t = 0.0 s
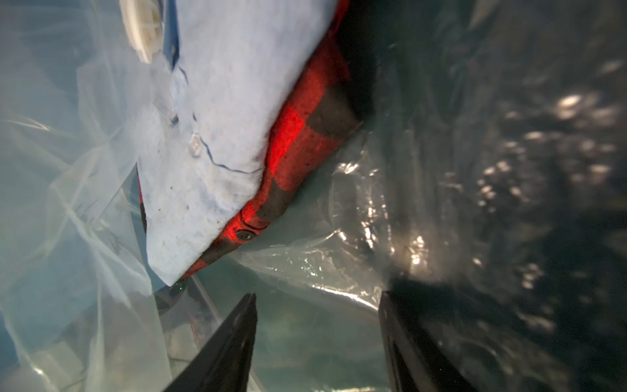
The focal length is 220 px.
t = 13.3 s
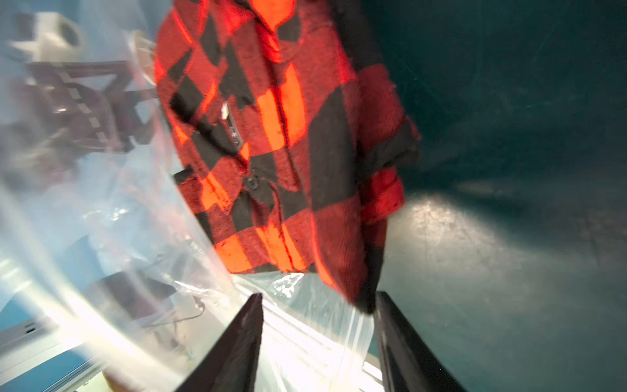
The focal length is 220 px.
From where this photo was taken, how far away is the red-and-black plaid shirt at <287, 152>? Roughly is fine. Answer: 6 inches
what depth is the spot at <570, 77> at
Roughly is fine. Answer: 3 inches
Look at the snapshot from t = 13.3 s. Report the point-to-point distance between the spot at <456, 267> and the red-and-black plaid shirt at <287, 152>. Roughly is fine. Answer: 5 inches
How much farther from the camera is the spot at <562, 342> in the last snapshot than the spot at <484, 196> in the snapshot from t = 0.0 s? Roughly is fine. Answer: 2 inches
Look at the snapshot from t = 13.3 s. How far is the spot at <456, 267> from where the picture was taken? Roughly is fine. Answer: 5 inches
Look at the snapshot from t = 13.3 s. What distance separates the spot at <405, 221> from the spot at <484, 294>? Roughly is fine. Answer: 2 inches
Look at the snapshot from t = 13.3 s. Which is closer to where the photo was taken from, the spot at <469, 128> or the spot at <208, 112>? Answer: The spot at <469, 128>
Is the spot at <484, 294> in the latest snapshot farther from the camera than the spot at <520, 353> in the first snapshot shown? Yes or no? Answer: Yes
